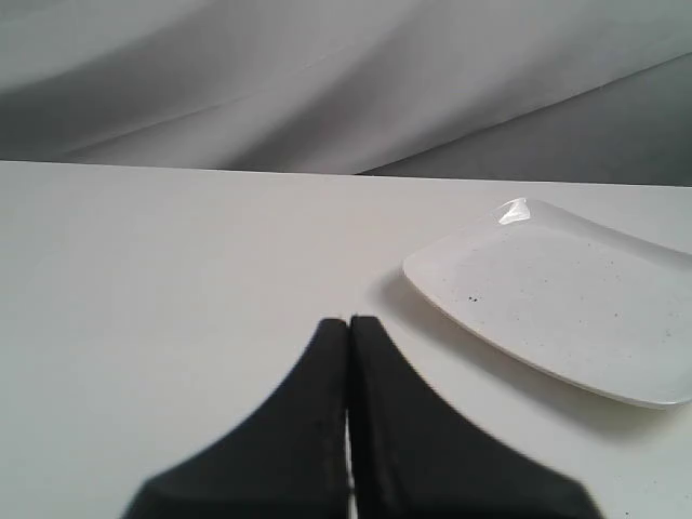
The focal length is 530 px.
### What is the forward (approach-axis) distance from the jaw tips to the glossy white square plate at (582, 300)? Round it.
About 29cm, forward only.

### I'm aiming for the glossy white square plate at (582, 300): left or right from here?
Should be right.

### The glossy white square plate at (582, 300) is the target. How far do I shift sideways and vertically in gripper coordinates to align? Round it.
Go 19cm right and 13cm down.

